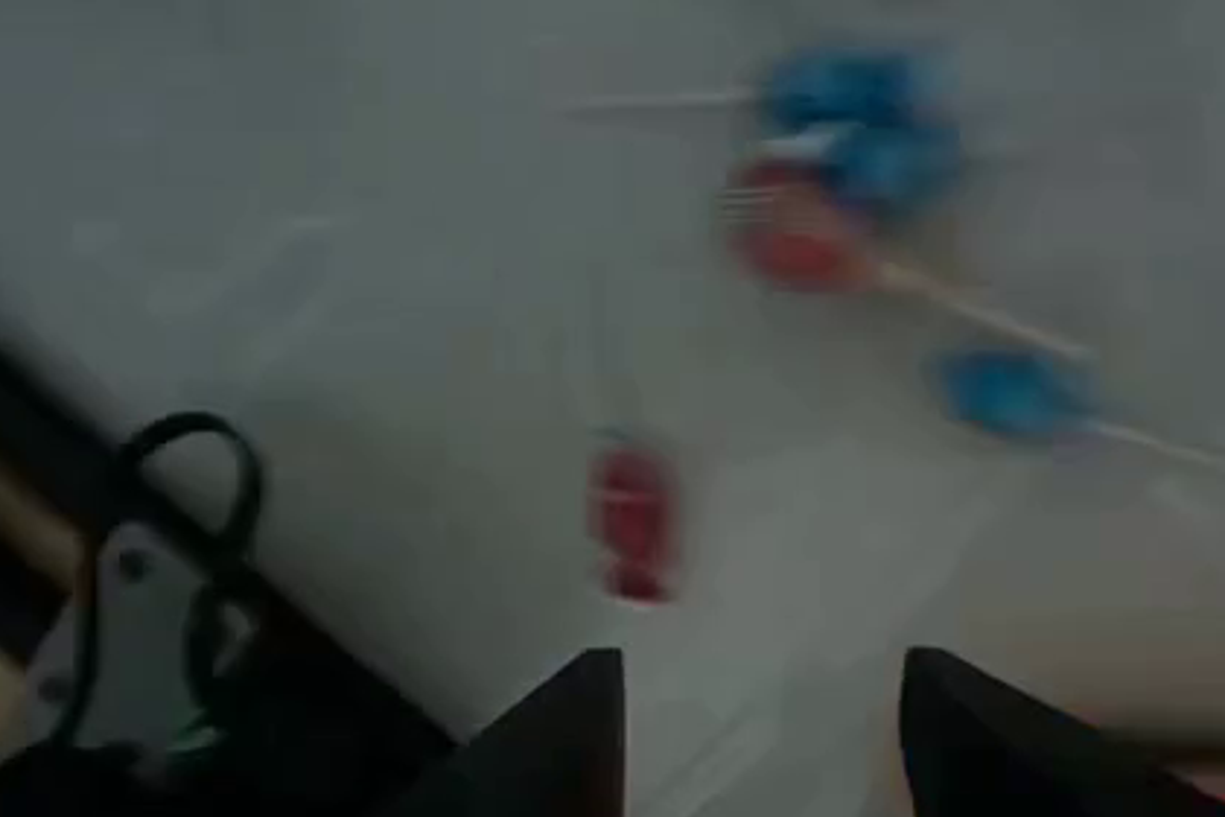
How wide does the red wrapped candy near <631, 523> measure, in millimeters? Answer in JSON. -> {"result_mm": 24}
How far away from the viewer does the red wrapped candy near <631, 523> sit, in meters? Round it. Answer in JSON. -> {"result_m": 0.27}
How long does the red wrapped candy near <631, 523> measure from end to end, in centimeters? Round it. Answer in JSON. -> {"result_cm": 5}
